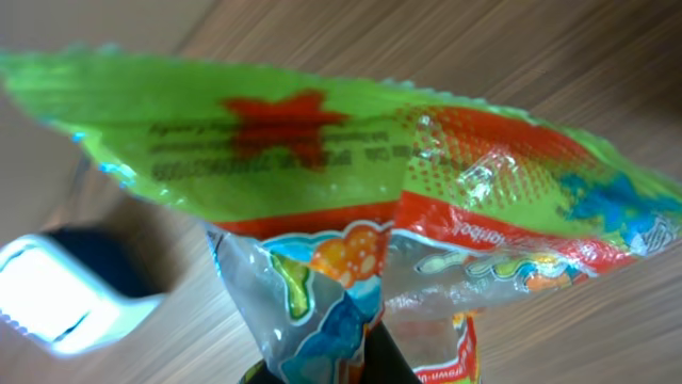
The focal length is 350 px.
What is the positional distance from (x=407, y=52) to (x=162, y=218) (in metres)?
0.29

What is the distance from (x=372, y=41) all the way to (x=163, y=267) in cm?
30.6

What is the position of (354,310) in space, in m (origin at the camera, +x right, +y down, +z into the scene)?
(0.003, 0.024, 0.068)

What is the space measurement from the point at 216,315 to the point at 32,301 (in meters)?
0.17

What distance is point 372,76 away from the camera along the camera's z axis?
280 millimetres

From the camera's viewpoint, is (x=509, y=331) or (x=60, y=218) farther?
(x=60, y=218)

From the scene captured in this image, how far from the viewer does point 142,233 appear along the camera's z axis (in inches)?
14.65

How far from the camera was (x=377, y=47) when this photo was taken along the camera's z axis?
27.7cm

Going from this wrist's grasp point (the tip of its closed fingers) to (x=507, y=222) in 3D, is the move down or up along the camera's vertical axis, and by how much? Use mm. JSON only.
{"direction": "up", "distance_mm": 25}

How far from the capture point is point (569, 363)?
0.25m

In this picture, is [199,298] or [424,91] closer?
[424,91]

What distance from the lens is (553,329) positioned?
0.25 meters

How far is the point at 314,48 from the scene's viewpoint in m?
0.29

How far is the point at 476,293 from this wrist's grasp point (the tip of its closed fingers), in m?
0.05

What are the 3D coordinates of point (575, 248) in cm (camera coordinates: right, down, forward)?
(7.7, 1.9, 11.2)

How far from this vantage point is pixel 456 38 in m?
0.26

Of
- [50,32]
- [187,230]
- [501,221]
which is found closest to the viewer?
[501,221]

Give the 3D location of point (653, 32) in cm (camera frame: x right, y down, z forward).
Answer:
(20.3, -10.2, 22.1)

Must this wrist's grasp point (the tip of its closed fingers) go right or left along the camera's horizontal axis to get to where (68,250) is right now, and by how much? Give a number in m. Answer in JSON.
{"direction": "left", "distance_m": 0.248}

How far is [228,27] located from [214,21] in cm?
1.7

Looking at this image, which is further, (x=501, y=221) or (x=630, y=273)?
(x=630, y=273)

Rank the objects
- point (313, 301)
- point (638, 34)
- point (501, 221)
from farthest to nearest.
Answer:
point (638, 34) > point (501, 221) > point (313, 301)

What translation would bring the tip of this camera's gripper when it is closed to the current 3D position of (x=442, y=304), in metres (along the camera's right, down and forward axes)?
(0.036, 0.004, 0.022)

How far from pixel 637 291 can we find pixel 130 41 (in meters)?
0.49

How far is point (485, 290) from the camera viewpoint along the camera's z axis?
0.12 m

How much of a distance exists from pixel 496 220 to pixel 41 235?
14.79 inches

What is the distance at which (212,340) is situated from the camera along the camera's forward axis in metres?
0.35
